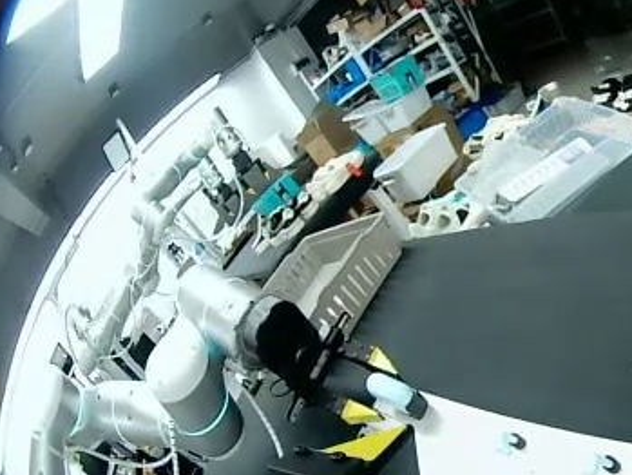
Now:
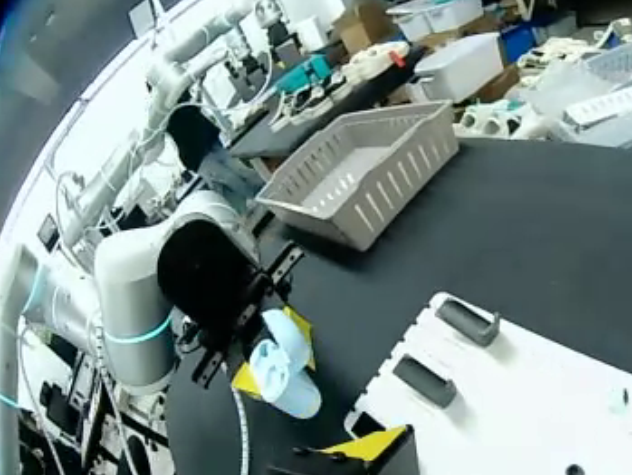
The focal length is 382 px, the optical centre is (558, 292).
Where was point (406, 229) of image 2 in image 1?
[367, 333]
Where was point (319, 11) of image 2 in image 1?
[283, 126]
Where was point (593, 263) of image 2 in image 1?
[502, 333]
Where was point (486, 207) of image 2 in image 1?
[423, 301]
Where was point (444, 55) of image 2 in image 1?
[400, 154]
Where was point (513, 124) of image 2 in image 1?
[462, 213]
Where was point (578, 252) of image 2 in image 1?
[491, 326]
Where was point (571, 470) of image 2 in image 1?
out of view
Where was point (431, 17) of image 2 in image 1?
[385, 117]
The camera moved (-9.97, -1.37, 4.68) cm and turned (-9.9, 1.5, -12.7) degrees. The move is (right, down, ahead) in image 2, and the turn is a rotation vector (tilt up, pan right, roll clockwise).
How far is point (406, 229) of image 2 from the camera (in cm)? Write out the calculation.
Match in image 1: (367, 333)
Lens distortion: too large to triangulate
Depth by eye ≈ 44.7 cm
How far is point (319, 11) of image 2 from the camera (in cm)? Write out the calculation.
Match in image 1: (283, 126)
Lens distortion: too large to triangulate
Depth by eye ≈ 297.6 cm
